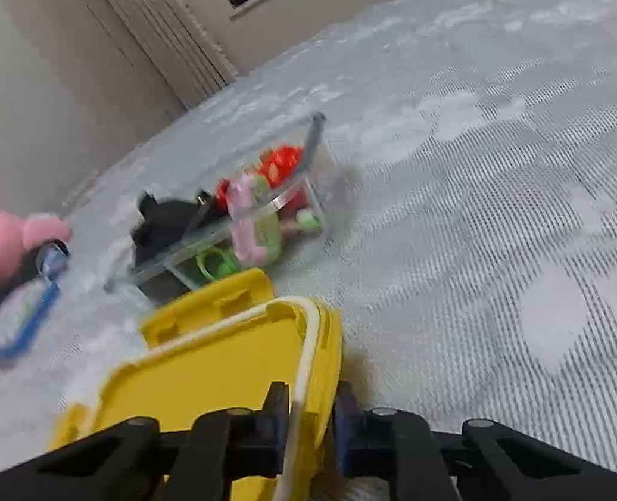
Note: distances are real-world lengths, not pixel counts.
Distance, the spot at pixel 312,411 to the spot at pixel 487,25? 540 millimeters.
How far off is the spot at pixel 209,385 from whoever took this picture? 189 millimeters.
Camera-to-spot at pixel 312,411 range? 125 millimeters.
Has the spot at pixel 487,25 got more than 300 millimeters of space between it and the camera? Yes.
camera to the spot at pixel 383,99 distance pls 449 millimeters.
what depth is the spot at pixel 442,398 at 154 millimeters.
Depth reading at the spot at pixel 333,360? 142 millimeters.
Say how far the spot at pixel 442,398 is from the spot at pixel 184,453. 110 millimeters.
